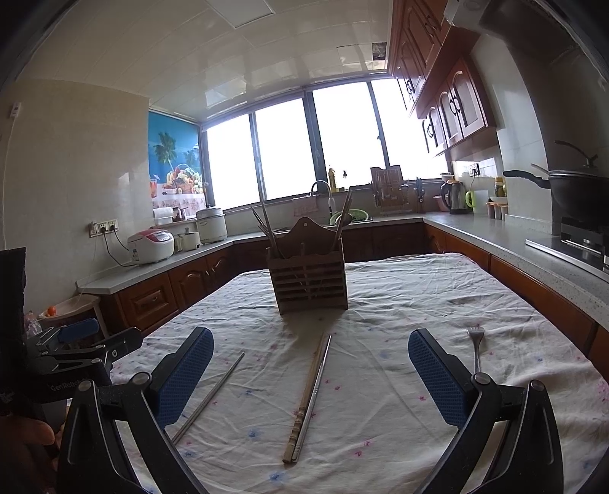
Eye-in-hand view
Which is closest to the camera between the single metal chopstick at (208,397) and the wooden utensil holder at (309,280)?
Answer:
the single metal chopstick
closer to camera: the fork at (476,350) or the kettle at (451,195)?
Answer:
the fork
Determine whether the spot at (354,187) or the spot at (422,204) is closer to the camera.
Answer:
the spot at (422,204)
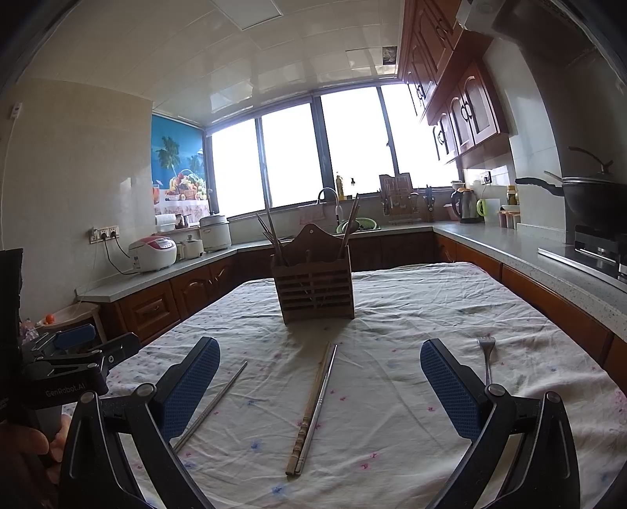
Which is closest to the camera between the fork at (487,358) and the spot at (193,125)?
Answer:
the fork at (487,358)
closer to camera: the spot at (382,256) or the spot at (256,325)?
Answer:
the spot at (256,325)
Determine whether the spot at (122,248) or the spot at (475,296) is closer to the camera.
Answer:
the spot at (475,296)
